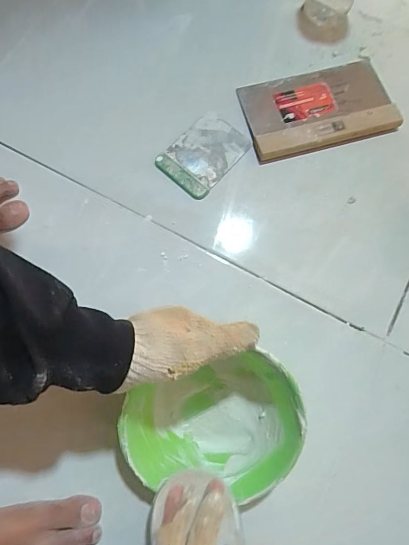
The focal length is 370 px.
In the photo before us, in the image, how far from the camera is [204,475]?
1.144 feet

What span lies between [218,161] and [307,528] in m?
0.450

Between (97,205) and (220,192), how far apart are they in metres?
0.156

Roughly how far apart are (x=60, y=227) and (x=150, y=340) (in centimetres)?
24.7

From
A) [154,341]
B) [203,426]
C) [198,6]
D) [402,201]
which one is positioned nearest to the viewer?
[154,341]

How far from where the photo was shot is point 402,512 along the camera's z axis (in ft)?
1.346

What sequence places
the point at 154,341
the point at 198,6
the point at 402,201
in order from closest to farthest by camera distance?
1. the point at 154,341
2. the point at 402,201
3. the point at 198,6

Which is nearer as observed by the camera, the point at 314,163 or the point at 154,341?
the point at 154,341

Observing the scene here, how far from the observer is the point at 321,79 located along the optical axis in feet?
1.667

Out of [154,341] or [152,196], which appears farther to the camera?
[152,196]

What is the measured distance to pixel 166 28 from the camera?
1.779 ft

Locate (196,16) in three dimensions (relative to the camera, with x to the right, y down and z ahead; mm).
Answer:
(-11, -367, 533)

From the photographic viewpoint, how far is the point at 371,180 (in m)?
0.474

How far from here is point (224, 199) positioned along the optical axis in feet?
1.534

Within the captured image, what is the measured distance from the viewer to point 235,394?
1.284 ft

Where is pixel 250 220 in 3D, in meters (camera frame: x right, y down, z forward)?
(0.058, -0.066, 0.464)

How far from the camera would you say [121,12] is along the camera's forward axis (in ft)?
1.724

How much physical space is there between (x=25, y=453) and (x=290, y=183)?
1.492 ft

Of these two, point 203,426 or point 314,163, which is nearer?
point 203,426

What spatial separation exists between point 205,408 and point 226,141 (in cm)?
33.1

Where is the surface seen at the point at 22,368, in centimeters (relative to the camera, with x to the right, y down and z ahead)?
(-12.0, 6.4, 24.5)

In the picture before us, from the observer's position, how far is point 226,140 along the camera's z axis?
484 mm

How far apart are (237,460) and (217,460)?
0.079 feet
